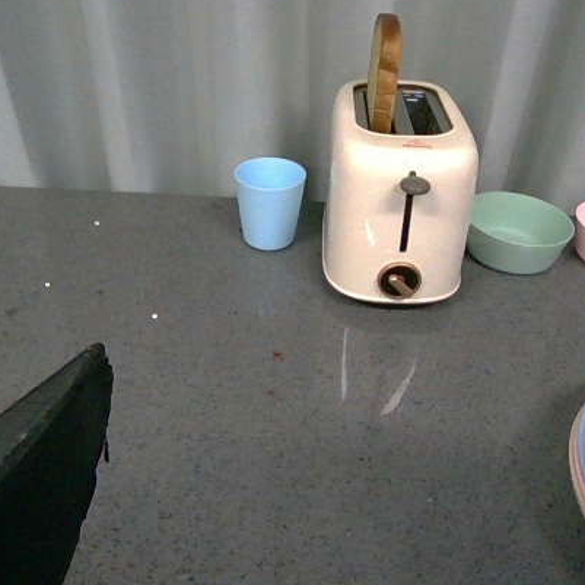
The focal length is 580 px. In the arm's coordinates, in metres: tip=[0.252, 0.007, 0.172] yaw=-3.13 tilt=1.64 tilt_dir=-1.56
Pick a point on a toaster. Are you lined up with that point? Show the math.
Toaster: pixel (403, 184)
Going straight down, the gripper lands: below the image
Error right in the image ~ 0.079 m
Error up in the image ~ 0.364 m
Image right, in the arm's axes = (cos(yaw), sin(yaw)) = (cos(-3.13), sin(-3.13)) = (-1.000, -0.012)
Image up, in the arm's axes = (-sin(yaw), cos(yaw)) = (0.012, -1.000)
Move = error right * image right + error up * image up = 0.079 * (-1.000, -0.012) + 0.364 * (0.012, -1.000) = (-0.075, -0.365) m
Target = tip + move = (0.252, 0.007) + (-0.075, -0.365) = (0.177, -0.358) m
Length of the move = sqrt((-0.075)**2 + (-0.365)**2) = 0.373 m
Lined up (within 0.02 m)? 0.373 >= 0.02, so no
